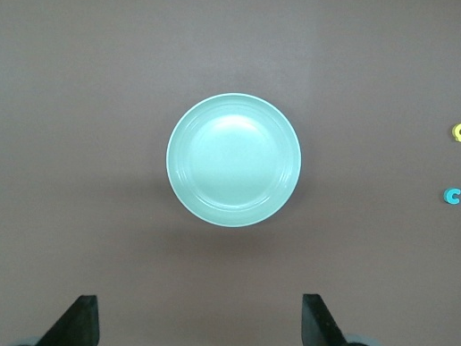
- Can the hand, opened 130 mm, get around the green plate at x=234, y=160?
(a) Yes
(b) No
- b
